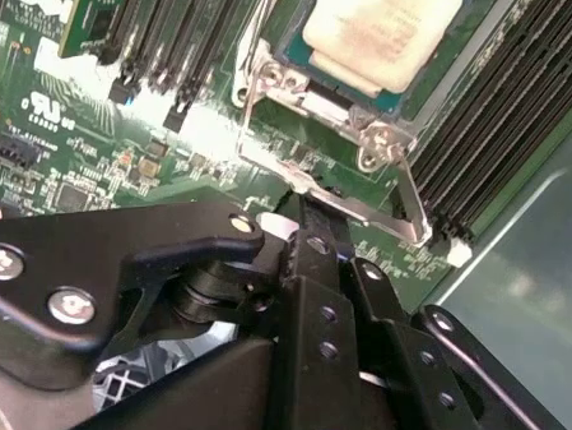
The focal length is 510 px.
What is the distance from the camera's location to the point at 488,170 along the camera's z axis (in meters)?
0.205

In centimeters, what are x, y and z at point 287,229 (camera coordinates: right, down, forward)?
(0.0, 0.4, 13.9)

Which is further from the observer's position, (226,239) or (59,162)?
(59,162)

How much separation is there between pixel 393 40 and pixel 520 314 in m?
0.108

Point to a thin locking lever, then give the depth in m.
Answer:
(412, 193), 0.194 m

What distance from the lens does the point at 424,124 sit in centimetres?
19.5

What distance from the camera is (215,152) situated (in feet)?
0.662

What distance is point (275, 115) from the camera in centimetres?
19.5

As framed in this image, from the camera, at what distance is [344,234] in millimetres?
149

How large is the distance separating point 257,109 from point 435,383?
0.434 ft

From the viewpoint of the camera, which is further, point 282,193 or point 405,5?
point 282,193

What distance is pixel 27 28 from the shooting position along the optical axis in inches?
7.00

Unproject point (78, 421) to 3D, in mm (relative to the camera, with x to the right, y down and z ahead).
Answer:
(-27, 27, 64)

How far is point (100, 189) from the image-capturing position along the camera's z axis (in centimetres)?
20.9

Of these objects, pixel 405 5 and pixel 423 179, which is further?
pixel 423 179

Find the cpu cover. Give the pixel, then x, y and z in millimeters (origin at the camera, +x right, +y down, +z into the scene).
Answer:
[283, 69], at (-1, -51, 182)

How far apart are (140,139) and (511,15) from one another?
0.466 feet

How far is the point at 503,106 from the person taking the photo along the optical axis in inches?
7.59
